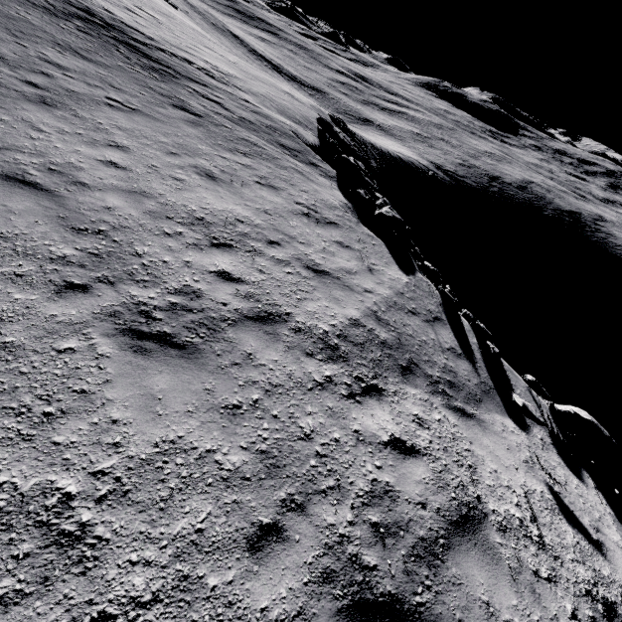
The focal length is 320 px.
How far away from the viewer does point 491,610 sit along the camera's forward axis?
3.53 metres

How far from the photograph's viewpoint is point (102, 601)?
253 cm

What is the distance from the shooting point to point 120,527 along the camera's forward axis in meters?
2.89

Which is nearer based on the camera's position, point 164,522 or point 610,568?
point 164,522

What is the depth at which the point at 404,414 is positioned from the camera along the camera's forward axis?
5.35 m

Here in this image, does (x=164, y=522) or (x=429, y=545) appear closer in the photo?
(x=164, y=522)

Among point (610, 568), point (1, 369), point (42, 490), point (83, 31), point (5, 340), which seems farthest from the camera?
point (83, 31)

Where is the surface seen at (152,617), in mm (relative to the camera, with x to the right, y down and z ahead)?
(-1284, 2485, 2571)

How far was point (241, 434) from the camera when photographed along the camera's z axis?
390cm

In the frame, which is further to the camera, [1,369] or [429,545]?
[429,545]

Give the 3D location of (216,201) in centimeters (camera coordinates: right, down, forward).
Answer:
(-232, -269, 780)

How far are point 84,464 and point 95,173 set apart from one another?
6.11 m

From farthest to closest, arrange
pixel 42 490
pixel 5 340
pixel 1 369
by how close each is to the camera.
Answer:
pixel 5 340, pixel 1 369, pixel 42 490

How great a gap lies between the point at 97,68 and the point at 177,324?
39.1ft

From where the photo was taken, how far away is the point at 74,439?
323 cm

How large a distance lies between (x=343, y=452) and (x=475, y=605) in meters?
2.08

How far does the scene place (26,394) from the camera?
3363mm

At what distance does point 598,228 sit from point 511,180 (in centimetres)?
2140

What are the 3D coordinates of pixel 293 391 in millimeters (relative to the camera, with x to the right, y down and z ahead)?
(-252, 1178, 4621)

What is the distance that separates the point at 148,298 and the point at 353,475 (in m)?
3.88

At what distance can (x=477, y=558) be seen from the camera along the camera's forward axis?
3.88 meters

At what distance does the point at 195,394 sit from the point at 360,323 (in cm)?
368

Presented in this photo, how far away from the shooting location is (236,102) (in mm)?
15094
